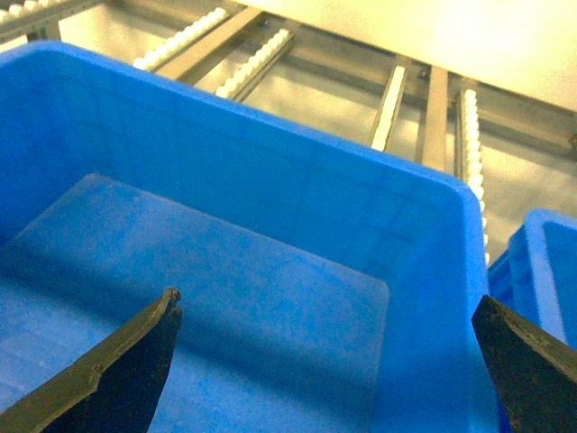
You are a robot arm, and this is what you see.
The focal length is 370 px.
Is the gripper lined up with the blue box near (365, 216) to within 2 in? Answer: No
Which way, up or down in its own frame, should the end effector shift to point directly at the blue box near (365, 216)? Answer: You'd move down.
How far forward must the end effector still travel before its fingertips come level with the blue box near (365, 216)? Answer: 232 mm or so.
